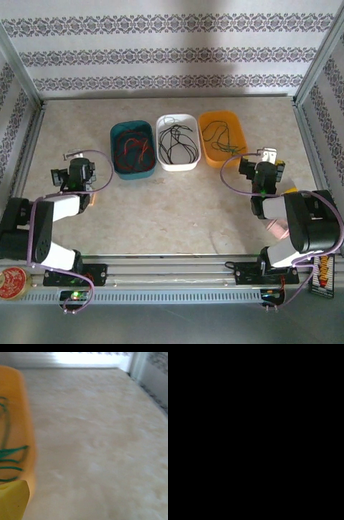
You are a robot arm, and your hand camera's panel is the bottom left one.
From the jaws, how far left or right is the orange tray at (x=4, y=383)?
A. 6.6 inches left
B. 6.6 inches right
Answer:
A
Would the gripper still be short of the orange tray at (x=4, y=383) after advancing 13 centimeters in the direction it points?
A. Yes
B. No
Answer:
A
